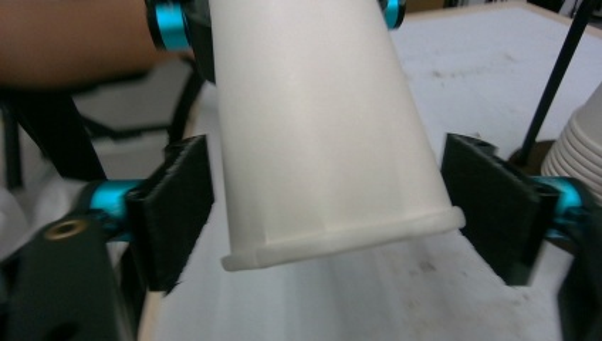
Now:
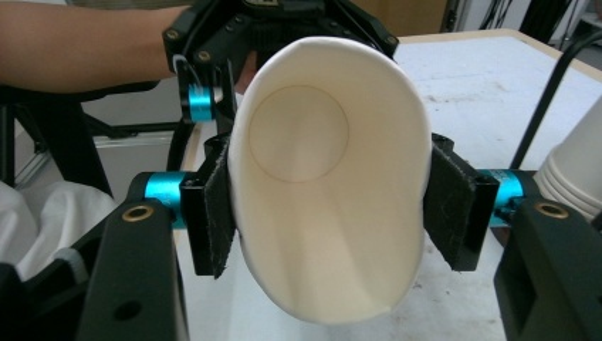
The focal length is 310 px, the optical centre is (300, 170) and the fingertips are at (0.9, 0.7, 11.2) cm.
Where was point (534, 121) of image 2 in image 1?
[550, 89]
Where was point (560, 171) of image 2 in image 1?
[586, 134]
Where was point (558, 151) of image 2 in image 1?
[581, 114]
